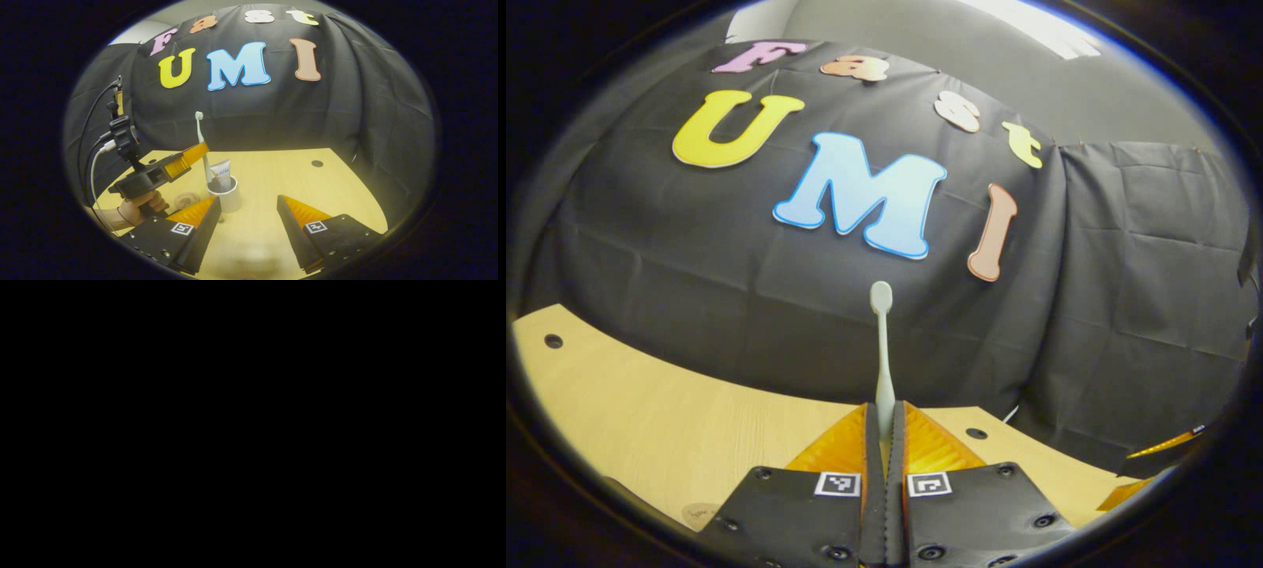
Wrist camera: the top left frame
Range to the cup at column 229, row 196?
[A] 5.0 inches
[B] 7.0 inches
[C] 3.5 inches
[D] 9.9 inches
D
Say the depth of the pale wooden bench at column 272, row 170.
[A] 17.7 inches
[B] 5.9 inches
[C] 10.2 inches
A
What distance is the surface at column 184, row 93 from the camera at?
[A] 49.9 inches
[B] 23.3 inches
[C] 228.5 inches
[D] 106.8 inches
B
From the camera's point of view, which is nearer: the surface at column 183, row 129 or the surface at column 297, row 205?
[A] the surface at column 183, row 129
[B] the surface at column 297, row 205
B
